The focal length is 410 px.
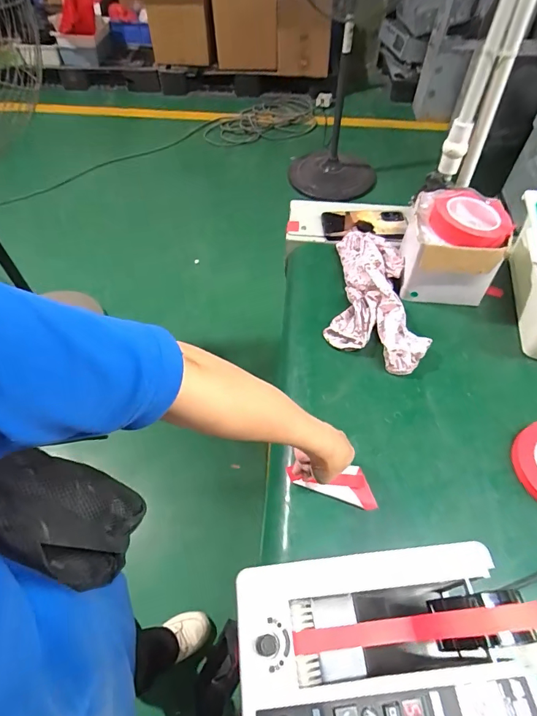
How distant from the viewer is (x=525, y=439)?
53.5 cm

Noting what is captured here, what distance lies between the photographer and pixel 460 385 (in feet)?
1.968

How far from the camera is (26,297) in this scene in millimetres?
216

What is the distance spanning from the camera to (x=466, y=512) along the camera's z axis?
0.491 metres

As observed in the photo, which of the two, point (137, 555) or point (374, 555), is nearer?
point (374, 555)

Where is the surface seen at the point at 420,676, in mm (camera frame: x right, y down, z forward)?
(107, 224, 289)

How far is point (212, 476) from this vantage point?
122.6cm

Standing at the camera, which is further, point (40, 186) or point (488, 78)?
point (40, 186)

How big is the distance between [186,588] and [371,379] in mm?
872

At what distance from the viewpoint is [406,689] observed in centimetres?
28.4

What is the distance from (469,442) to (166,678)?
0.952 metres

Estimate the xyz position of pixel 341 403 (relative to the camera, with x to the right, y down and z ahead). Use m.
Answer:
(0.102, 0.063, 0.569)

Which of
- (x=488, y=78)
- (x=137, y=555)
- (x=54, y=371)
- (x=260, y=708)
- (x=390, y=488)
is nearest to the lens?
(x=54, y=371)

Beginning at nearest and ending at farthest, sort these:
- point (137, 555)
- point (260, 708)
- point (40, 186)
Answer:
1. point (260, 708)
2. point (137, 555)
3. point (40, 186)

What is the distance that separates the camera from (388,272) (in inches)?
26.61

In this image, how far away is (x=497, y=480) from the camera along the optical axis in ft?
1.688

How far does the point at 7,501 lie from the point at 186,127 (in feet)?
8.994

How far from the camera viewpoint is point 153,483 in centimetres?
120.0

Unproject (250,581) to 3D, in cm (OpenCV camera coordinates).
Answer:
(-1.4, 17.7, 32.6)

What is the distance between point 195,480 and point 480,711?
1019 mm

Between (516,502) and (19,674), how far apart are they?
0.514 m

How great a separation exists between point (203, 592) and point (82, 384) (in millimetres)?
1078

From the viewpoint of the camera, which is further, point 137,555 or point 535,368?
point 137,555
